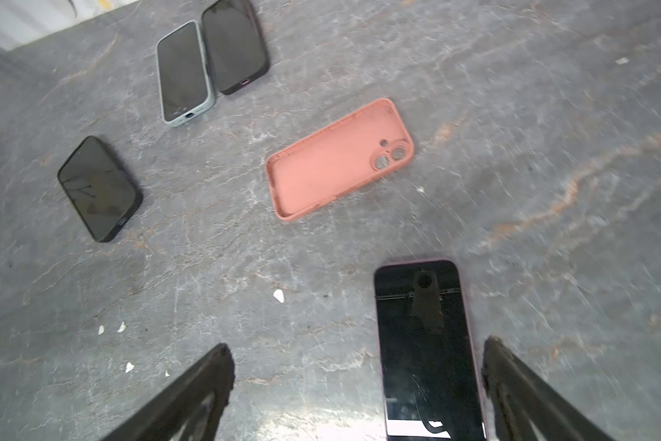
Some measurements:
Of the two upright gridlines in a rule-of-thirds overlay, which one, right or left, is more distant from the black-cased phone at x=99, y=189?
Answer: Right
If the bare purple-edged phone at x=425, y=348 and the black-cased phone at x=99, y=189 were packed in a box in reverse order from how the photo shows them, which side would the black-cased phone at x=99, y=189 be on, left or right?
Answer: Right
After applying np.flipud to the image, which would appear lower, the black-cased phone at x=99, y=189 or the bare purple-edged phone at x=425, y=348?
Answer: The black-cased phone
